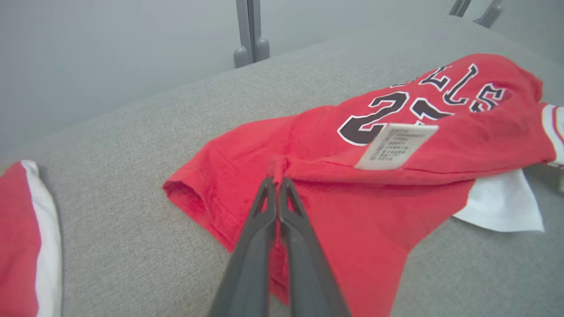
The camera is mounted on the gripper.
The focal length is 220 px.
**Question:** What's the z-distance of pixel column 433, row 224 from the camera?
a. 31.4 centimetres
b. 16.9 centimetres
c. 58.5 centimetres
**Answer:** b

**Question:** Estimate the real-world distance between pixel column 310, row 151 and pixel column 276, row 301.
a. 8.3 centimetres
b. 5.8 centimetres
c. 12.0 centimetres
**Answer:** c

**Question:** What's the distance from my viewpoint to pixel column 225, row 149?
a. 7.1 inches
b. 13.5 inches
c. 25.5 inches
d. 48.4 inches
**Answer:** a

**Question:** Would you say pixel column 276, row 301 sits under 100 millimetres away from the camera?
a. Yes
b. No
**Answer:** b

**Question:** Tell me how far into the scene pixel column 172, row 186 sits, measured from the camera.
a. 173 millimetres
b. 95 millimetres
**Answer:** a

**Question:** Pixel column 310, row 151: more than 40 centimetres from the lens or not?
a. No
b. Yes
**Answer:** a

